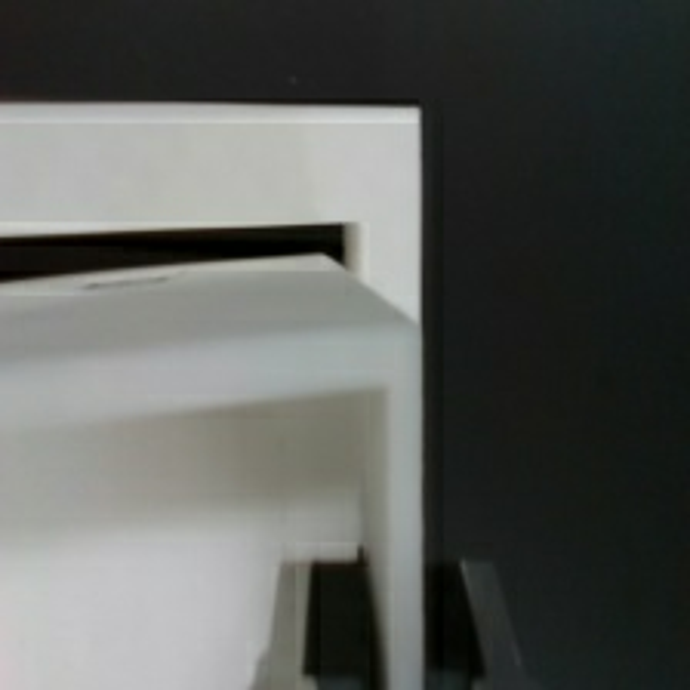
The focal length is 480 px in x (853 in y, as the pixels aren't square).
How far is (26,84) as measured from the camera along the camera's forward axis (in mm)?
157

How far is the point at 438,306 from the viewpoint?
7.49 inches

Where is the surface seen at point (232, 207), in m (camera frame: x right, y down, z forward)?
(-0.035, -0.022, 0.144)

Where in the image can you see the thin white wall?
[395, 463]

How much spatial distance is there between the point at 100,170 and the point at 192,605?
7.8 centimetres

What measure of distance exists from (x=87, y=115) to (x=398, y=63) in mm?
104

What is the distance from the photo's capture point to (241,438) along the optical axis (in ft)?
0.318

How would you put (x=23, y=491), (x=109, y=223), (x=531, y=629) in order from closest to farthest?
(x=23, y=491)
(x=109, y=223)
(x=531, y=629)

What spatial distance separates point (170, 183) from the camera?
0.461 ft

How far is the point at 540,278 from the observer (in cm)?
19.8

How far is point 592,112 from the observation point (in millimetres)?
198

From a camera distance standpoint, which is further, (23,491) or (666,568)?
(666,568)

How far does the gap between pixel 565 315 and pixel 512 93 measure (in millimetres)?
56

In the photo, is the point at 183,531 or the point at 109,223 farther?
the point at 109,223

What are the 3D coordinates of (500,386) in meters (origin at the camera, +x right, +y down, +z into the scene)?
(0.061, 0.011, 0.198)

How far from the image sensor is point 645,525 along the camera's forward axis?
0.217m

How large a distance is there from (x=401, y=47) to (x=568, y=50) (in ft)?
0.226

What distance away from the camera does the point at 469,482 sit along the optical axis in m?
0.198
